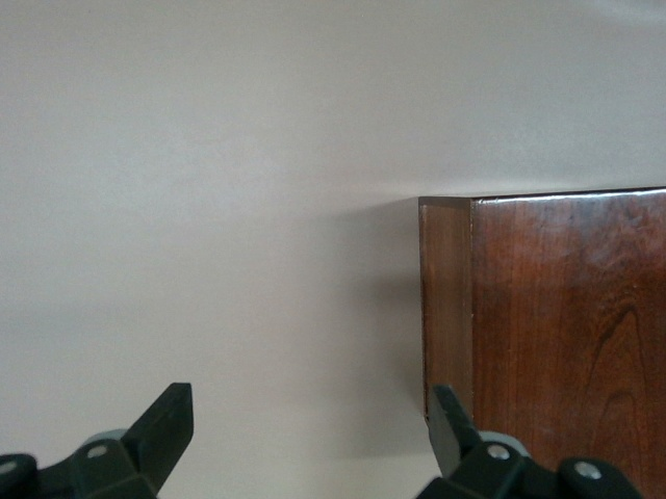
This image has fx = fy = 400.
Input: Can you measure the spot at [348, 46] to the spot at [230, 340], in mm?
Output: 457
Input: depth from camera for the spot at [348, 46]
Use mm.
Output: 554
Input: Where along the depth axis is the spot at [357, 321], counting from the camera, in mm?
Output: 611
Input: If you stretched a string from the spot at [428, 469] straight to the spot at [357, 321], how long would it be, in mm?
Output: 276
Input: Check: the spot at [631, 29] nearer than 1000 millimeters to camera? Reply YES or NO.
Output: YES
